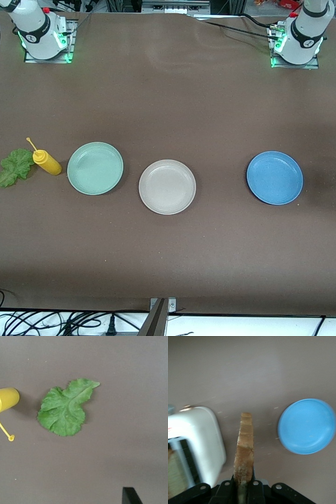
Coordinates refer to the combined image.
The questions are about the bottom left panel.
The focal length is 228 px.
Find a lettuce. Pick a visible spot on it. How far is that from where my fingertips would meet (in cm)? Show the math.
Where the fingertips would meet: pixel (57, 491), depth: about 16.4 cm
Lettuce: pixel (66, 407), depth: about 54.9 cm
Forward = object depth - fingertip depth = 54.9 - 16.4 = 38.5 cm
Right of the fingertips: about -0.3 cm
Down from the fingertips: about -6.4 cm
Straight-line distance = sqrt(forward^2 + right^2 + down^2) = sqrt(38.5^2 + (-0.3)^2 + (-6.4)^2) = 39.0 cm
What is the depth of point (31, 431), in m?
0.576
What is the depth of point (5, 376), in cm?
55.4
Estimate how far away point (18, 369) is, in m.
0.550
